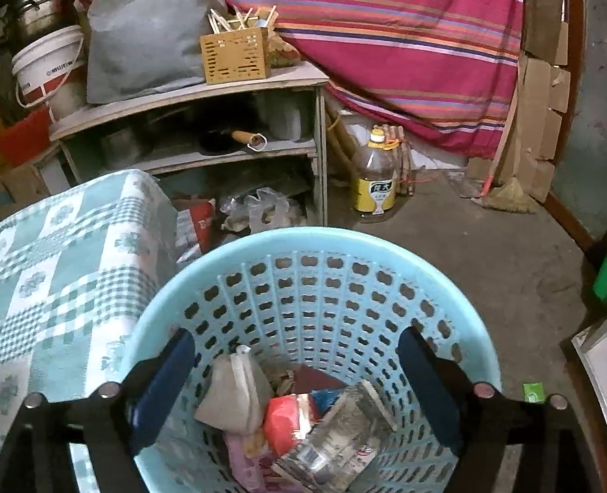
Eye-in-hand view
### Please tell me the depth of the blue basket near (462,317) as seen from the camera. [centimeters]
Around 18.6 cm

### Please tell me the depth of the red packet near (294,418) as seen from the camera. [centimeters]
Around 24.8 cm

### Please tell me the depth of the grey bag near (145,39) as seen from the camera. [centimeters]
Around 53.5 cm

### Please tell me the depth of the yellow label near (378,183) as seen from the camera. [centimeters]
Around 96.3 cm

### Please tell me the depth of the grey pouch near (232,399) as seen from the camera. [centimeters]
Around 24.1 cm

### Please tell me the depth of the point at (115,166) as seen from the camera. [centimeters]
Around 76.0 cm

